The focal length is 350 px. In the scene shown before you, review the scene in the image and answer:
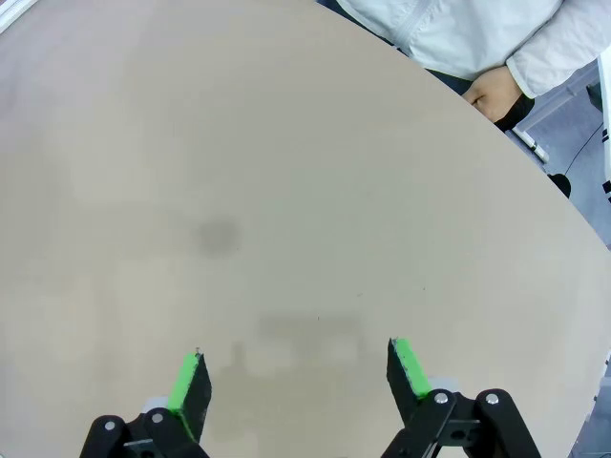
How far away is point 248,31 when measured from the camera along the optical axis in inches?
11.49

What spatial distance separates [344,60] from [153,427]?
0.30m

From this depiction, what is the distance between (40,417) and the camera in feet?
0.78

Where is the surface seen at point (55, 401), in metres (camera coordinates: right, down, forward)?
(-0.228, 0.150, 0.242)

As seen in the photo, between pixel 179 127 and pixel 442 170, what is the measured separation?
224 millimetres

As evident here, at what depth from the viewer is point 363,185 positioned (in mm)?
265

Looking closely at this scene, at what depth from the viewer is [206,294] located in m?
0.26

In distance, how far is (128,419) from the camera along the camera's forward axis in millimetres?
238

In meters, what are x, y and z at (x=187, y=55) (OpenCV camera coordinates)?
(-0.108, -0.176, 0.290)

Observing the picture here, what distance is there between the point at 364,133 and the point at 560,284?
221 mm

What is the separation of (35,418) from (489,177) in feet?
1.58

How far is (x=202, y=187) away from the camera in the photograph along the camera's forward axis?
268 millimetres

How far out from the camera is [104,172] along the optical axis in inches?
10.78

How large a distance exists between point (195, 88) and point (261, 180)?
111mm

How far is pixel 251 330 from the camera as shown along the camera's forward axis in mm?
250

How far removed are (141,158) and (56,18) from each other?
298 mm

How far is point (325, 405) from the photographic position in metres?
0.24

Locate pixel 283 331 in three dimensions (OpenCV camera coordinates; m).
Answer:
(-0.013, 0.067, 0.249)
